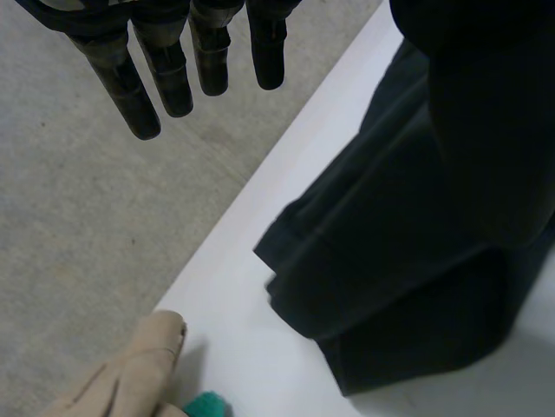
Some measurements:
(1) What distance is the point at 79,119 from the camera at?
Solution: Roughly 545 mm from the viewpoint.
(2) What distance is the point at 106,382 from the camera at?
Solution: Roughly 272 mm from the viewpoint.
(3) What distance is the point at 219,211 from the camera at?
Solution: Roughly 647 mm from the viewpoint.
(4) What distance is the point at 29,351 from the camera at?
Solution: Roughly 535 mm from the viewpoint.
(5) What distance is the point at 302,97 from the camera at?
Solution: Roughly 705 mm from the viewpoint.
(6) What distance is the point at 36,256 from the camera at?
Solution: Roughly 532 mm from the viewpoint.
